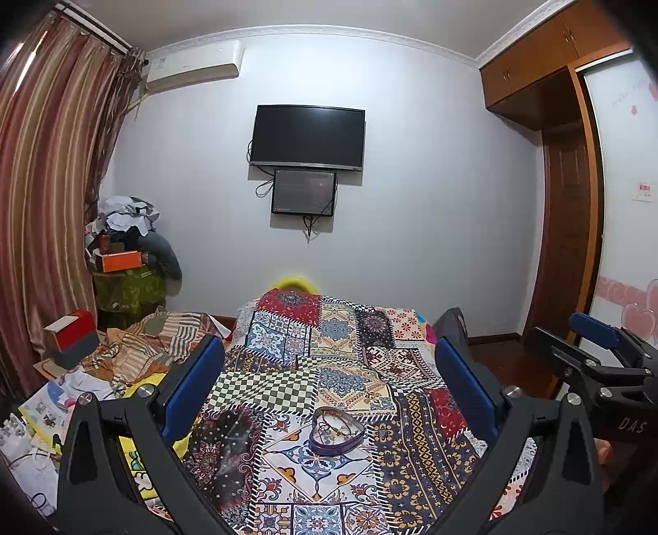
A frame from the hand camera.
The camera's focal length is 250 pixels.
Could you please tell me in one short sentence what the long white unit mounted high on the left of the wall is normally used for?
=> It is an air conditioner, normally used to cool or heat the air in a room.
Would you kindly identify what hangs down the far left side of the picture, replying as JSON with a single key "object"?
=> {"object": "striped curtain"}
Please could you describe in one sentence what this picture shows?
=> A room seen between two black gripper arms with blue pads, with a colorful patchwork-patterned cloth in front, assorted belongings to the left, and two dark screens on a white wall.
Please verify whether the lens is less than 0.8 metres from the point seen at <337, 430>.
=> Yes.
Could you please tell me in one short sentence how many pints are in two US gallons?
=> There are 16 US pints in two US gallons.
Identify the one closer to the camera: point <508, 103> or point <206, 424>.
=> Point <206, 424>.
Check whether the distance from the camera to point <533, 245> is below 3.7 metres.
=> Yes.
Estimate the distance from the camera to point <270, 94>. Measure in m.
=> 1.45 metres.
